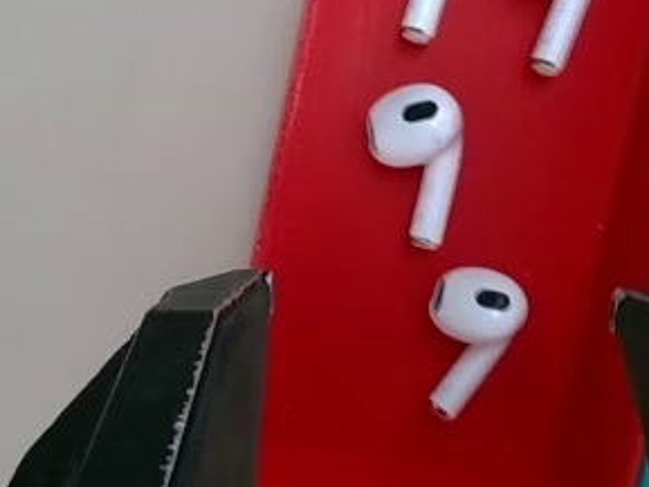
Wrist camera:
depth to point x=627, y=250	0.178 m
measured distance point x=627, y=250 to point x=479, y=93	0.044 m
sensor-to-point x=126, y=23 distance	0.171 m
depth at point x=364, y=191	0.178 m
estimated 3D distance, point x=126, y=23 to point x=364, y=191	0.056 m
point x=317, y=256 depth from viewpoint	0.177 m
